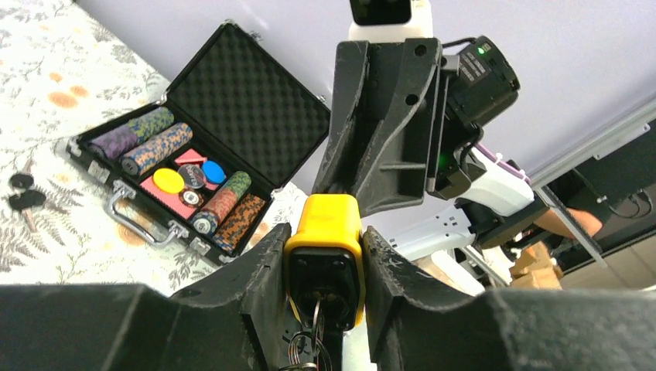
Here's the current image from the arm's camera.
the depth at the spot at (x=343, y=236)? Use centimeters. No need to be exact. Just the number.
12
Does the camera see the spot at (x=262, y=338) from a shorter distance than the spot at (x=66, y=131)?
Yes
Let me know the depth of the spot at (x=639, y=234). Use centimeters. No need to be exact. Just the number.
427
How much larger is the depth of the spot at (x=367, y=222) than that of the spot at (x=588, y=110)? Use centimeters. No need to be exact. Just the number.
24
For this image, determine the depth of the spot at (x=379, y=96). Use centimeters. No need to be exact. Just the number.
22
Distance of the spot at (x=379, y=96) relative to the spot at (x=262, y=338)? Use centimeters. No need to be exact. Just the number.
17
